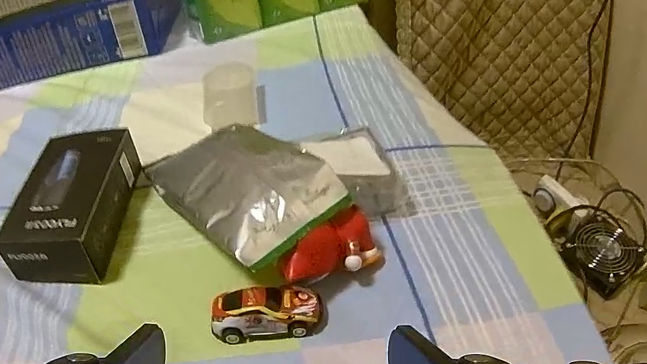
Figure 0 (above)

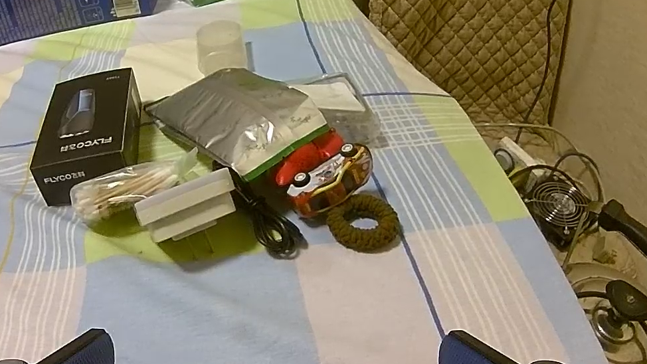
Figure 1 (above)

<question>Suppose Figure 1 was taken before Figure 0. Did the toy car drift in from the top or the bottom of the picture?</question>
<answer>The top.</answer>
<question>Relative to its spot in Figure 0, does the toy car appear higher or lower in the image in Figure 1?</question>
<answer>Higher.</answer>
